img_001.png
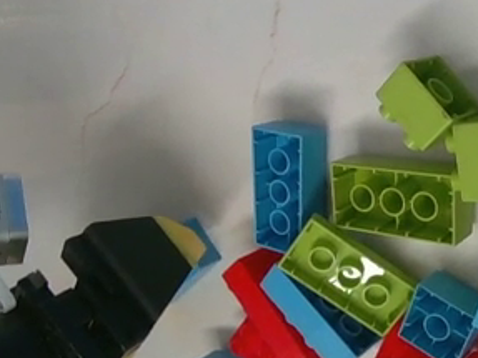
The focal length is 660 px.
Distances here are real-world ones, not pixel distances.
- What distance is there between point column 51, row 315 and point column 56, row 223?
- ~19.5 cm
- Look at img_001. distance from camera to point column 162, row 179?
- ~42.5 cm
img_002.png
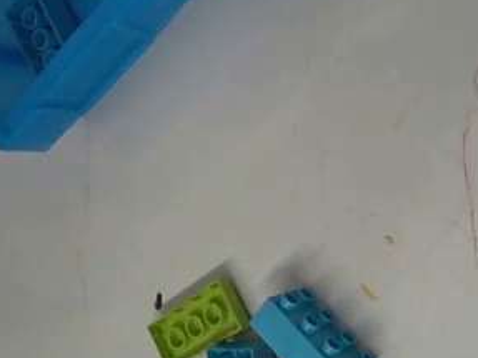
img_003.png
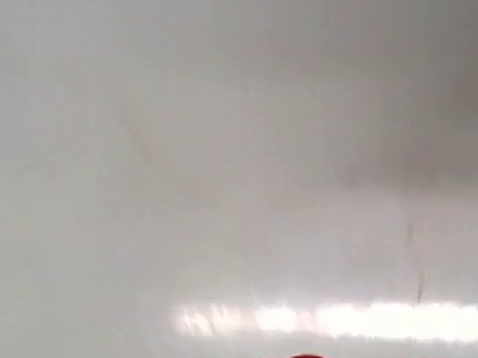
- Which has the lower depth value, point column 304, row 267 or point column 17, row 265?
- Point column 304, row 267
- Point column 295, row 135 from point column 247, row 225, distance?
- ~2.8 cm
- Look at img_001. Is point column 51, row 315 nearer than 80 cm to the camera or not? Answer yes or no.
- Yes
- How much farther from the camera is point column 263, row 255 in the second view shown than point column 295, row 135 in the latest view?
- 20.2 cm
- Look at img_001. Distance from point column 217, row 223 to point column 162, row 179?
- ~4.9 cm
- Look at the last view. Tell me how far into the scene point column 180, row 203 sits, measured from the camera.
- ~18.2 cm
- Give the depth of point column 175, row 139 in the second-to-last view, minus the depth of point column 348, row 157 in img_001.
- 9.2 cm
